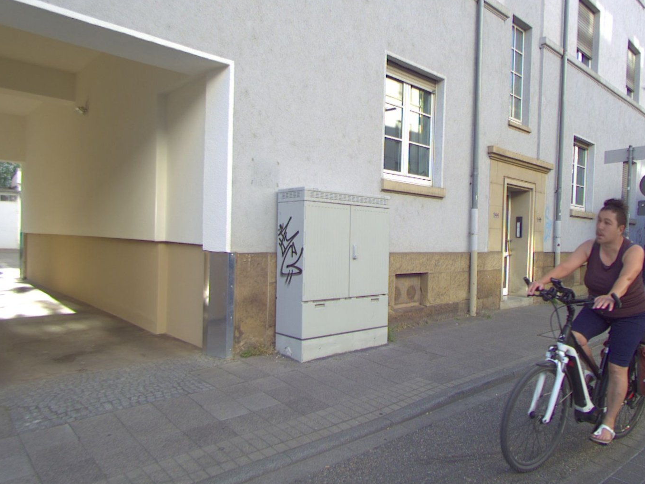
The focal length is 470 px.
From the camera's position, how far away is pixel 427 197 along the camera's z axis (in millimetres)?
7409

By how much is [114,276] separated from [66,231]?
269 cm

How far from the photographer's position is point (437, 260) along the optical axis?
7.55 metres

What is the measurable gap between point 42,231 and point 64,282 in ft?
6.36

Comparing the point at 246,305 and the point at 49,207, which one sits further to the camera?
the point at 49,207

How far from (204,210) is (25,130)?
33.2 ft

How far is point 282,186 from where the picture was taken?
5497 millimetres

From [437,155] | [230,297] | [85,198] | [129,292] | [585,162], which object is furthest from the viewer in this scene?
[585,162]

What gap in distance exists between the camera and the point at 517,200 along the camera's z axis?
1006 cm

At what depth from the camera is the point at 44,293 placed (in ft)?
32.3

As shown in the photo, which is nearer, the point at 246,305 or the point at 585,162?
the point at 246,305

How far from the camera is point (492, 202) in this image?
8.66 m

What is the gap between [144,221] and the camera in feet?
21.6

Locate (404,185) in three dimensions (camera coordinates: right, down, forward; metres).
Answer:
(1.21, -0.79, 6.92)

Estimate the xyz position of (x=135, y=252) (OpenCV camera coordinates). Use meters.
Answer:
(-2.73, 0.15, 7.07)

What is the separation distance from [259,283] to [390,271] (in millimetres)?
2224

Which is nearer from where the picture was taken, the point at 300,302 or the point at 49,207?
the point at 300,302

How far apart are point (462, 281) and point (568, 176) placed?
4947mm

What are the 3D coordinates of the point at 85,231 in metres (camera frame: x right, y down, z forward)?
(-4.25, -0.18, 8.71)

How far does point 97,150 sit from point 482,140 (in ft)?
21.9

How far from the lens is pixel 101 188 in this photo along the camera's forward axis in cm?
802

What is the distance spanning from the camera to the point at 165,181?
20.8 ft

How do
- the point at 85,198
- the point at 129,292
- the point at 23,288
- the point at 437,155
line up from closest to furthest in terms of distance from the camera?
the point at 129,292 → the point at 437,155 → the point at 85,198 → the point at 23,288
